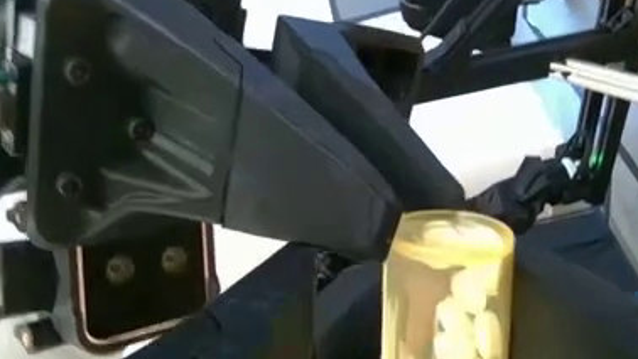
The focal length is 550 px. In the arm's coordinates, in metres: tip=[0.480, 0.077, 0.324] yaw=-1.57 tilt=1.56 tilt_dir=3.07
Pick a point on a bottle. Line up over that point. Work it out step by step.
Bottle: pixel (451, 332)
Going straight down, the gripper lands: right of the picture
Offset right in the picture ≈ 0.007 m, ignoring height (the point only appears left of the landing spot because of the viewpoint)
Offset up in the picture ≈ 0.017 m
Picture right, in the arm's axes = (cos(yaw), sin(yaw)) = (cos(-1.57), sin(-1.57)) = (0.001, -1.000)
Picture up, in the arm's axes = (-sin(yaw), cos(yaw)) = (1.000, 0.001)
Move = offset right * picture right + offset up * picture up = 0.007 * (0.001, -1.000) + 0.017 * (1.000, 0.001) = (0.017, -0.007) m
Goal = tip + move = (0.480, 0.077) + (0.017, -0.007) = (0.497, 0.070) m
Length of the move = sqrt(0.017^2 + (-0.007)^2) = 0.018 m
Already lined up (within 0.02 m)? 0.018 < 0.02, so yes
